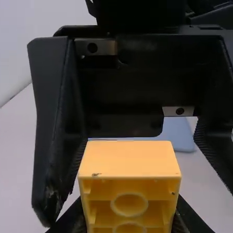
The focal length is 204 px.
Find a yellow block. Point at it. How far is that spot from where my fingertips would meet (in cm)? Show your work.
Where the fingertips would meet: at (130, 200), depth ≈ 9.5 cm
Yellow block: at (130, 172), depth ≈ 6.2 cm
Forward = object depth - fingertip depth = 6.2 - 9.5 = -3.3 cm
Right of the fingertips ≈ 0.0 cm
Down from the fingertips ≈ -2.1 cm
Distance = √(forward² + right² + down²) = √((-3.3)² + 0.0² + (-2.1)²) = 3.9 cm
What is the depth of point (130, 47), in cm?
10.4
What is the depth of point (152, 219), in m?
0.072
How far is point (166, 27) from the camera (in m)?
0.111
